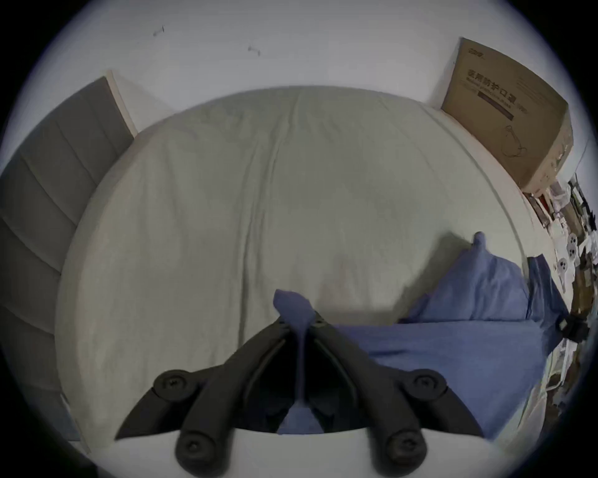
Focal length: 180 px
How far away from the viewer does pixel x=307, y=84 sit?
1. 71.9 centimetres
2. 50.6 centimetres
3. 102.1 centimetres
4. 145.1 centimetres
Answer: 2. 50.6 centimetres
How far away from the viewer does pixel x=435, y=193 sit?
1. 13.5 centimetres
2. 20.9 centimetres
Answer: 2. 20.9 centimetres
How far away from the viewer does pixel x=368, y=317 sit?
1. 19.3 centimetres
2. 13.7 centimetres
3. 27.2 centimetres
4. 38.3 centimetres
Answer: 2. 13.7 centimetres
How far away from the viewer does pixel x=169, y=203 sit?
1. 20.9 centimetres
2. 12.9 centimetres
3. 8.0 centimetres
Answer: 1. 20.9 centimetres
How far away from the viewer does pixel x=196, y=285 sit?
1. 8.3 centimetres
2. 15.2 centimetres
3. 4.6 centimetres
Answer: 2. 15.2 centimetres
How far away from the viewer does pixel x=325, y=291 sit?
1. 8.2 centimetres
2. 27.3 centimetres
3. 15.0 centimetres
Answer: 3. 15.0 centimetres
